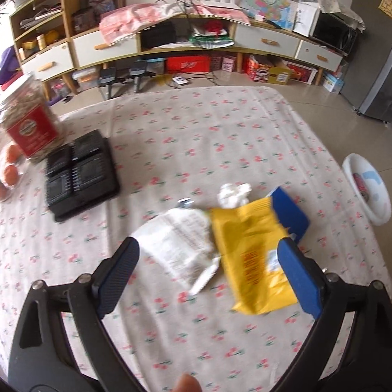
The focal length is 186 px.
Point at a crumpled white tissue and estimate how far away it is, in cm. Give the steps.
Pixel: (233, 194)
Edge pixels: (217, 196), (248, 195)
Apparent span = √((248 − 217)² + (196 − 195)²) = 31 px
True span ≈ 3.9 cm
Distance = focal length × true span ÷ apparent span = 186 × 3.9 ÷ 31 = 23.4 cm
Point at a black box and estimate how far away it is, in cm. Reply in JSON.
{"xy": [79, 174], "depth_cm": 19.0}
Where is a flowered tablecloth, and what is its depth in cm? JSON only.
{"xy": [184, 135], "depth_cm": 28.4}
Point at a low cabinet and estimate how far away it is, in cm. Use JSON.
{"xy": [184, 39], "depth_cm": 83.5}
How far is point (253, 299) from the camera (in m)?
0.155
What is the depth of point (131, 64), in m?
0.849
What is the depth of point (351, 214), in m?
0.247
